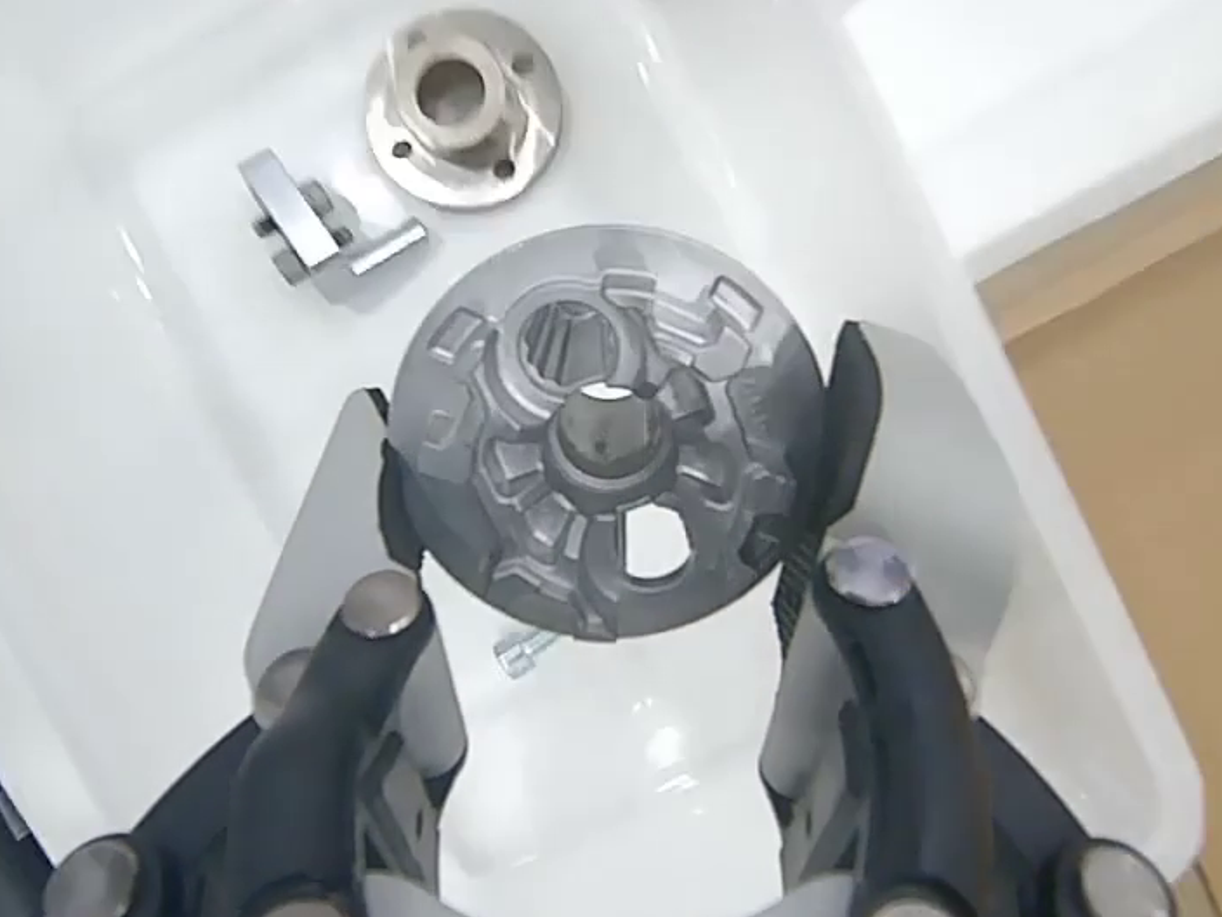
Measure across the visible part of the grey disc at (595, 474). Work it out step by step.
Physical size ≈ 5.7 cm
Edge pixels: (566, 635), (641, 227)
Size in the image = √((641 - 566)² + (635 - 227)²) = 415 px
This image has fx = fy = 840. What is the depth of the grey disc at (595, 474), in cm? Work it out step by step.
Depth = focal length · physical size / size in the image = 840 · 5.7 / 415 = 11.5 cm
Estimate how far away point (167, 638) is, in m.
0.250
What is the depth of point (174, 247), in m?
0.244
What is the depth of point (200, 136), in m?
0.242
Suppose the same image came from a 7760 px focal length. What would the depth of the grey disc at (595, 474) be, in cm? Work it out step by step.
Depth = focal length · physical size / size in the image = 7760 · 5.7 / 415 = 106.6 cm
